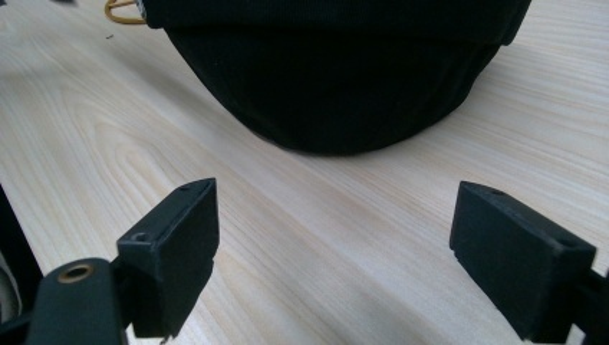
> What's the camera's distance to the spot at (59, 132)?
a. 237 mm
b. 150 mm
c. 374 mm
a.
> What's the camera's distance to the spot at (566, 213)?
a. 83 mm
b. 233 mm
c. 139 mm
c.
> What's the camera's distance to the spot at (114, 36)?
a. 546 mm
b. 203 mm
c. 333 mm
c.
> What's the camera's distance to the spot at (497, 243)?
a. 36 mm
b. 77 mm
b.
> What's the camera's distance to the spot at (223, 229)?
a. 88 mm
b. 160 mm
b.
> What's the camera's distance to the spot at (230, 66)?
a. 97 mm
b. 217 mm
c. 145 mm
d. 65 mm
c.
